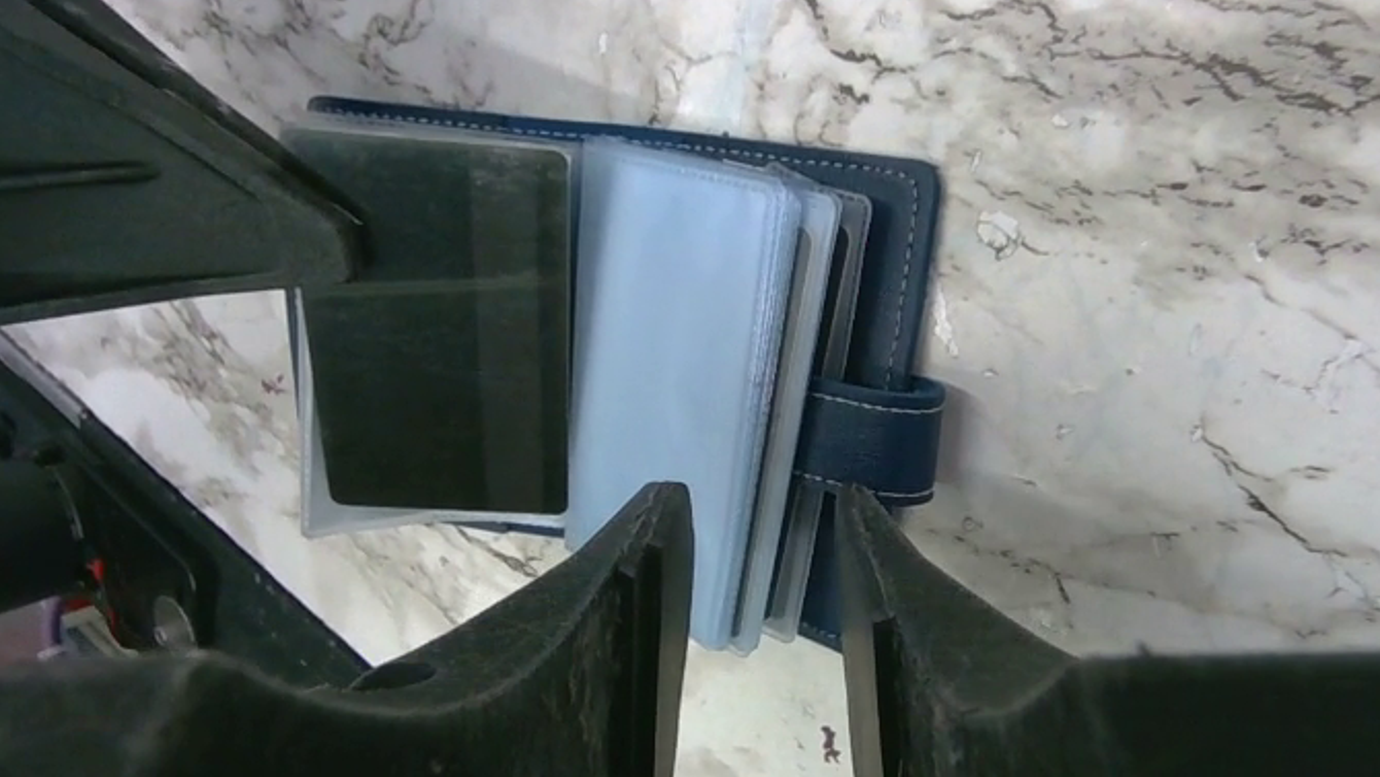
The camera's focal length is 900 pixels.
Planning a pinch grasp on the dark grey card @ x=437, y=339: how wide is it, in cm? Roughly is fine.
The dark grey card @ x=437, y=339: about 5 centimeters.

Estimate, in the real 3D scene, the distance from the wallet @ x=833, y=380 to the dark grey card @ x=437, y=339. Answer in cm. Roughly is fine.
Straight line: 8 centimeters.

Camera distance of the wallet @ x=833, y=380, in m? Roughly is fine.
Estimated at 0.17 meters.

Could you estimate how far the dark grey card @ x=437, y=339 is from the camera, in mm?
That's 184 millimeters.

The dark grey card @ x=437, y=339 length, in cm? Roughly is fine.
8 centimeters or so.

